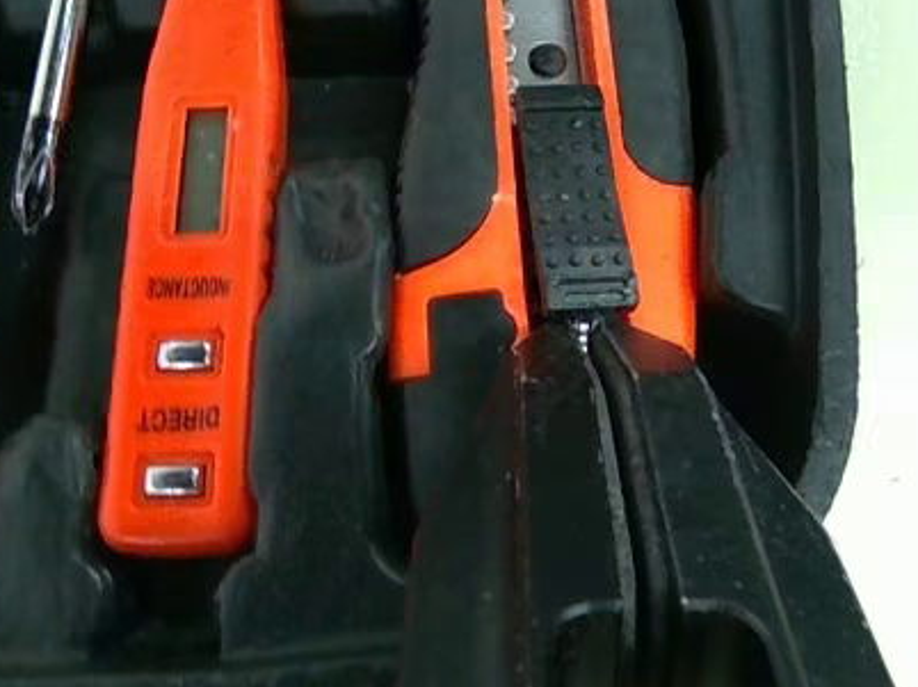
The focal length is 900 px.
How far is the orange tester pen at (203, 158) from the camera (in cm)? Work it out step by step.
Real size ≈ 1.8 cm
Endpoints: (134, 153), (285, 165)
Apparent size = √((285 - 134)² + (165 - 153)²) = 151 px
Depth = focal length × real size / apparent size = 900 × 1.8 / 151 = 10.7 cm
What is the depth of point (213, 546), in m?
0.094
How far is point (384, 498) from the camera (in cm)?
9.6
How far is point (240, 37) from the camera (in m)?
0.113
